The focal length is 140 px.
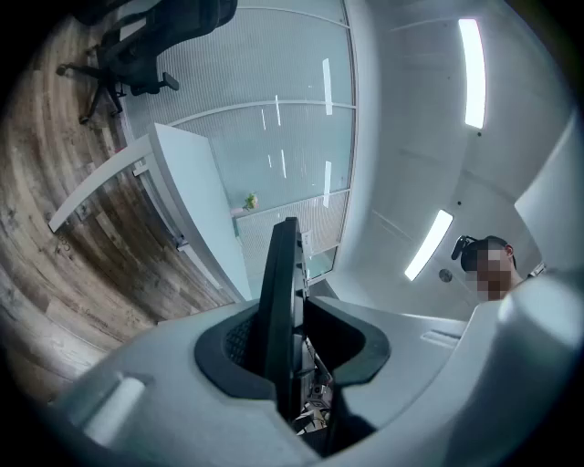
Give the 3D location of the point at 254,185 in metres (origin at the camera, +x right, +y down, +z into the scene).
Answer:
(-0.423, -0.499, 1.382)

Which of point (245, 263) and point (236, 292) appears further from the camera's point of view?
point (245, 263)

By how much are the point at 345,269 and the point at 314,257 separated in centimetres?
125.7

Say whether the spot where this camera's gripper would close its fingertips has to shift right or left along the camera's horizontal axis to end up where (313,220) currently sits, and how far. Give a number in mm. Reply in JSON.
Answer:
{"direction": "right", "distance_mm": 275}

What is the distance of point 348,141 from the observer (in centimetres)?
148.2

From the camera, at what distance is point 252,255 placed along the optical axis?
1.902m

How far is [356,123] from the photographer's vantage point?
4.387 feet

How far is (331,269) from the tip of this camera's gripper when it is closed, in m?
3.225

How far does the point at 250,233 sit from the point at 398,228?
2.472 meters

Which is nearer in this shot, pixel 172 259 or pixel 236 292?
pixel 236 292

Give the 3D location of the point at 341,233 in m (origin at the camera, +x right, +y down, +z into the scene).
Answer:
(0.868, 0.009, 2.426)

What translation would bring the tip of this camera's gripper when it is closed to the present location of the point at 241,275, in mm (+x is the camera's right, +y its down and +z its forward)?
(-366, 242, 767)

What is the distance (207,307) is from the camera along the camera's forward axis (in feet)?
4.769

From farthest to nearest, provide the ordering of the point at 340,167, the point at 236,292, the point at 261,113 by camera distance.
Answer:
the point at 340,167 > the point at 261,113 > the point at 236,292

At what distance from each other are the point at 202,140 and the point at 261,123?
1.975 feet

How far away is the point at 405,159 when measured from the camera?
66.91 inches

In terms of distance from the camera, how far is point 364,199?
218.0cm

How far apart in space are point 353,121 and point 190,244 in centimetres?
201.5

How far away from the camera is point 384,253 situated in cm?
256.7

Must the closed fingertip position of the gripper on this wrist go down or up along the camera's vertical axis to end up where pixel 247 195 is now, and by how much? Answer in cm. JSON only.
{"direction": "up", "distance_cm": 45.2}

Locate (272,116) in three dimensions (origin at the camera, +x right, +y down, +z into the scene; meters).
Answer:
(-0.203, -1.092, 1.053)

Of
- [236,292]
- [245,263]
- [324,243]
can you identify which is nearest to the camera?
[236,292]

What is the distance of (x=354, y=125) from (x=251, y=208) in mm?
1603

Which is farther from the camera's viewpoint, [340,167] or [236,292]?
[340,167]

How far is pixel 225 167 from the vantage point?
116.3 centimetres

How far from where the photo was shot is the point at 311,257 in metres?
2.540

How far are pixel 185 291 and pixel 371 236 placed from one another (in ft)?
10.774
